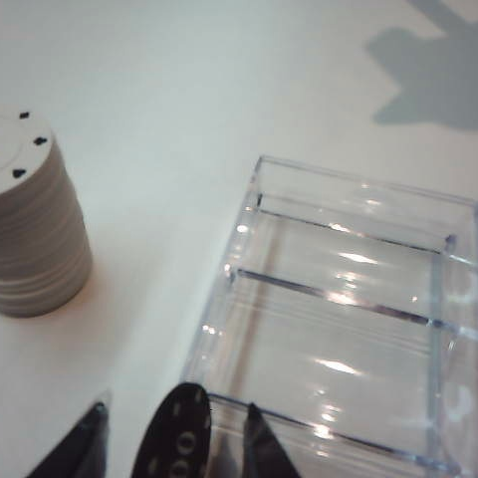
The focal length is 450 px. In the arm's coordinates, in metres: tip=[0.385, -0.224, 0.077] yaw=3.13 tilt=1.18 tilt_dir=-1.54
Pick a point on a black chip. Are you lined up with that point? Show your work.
Black chip: pixel (177, 442)
Spot straight below the gripper: (177, 427)
Offset right in the image: about 0.000 m
Offset up in the image: about -0.003 m
Image right, in the arm's axes = (cos(yaw), sin(yaw)) = (cos(3.13), sin(3.13)) = (-1.000, 0.012)
Image up, in the arm's axes = (-sin(yaw), cos(yaw)) = (-0.012, -1.000)
Move = offset right * image right + offset up * image up = 0.000 * (-1.000, 0.012) + (-0.003) * (-0.012, -1.000) = (0.000, 0.003) m
Goal = tip + move = (0.385, -0.224) + (0.000, 0.003) = (0.385, -0.221) m
Distance to move = sqrt(0.000^2 + 0.003^2) = 0.003 m
Lined up (within 0.02 m)? 0.003 < 0.02, so yes
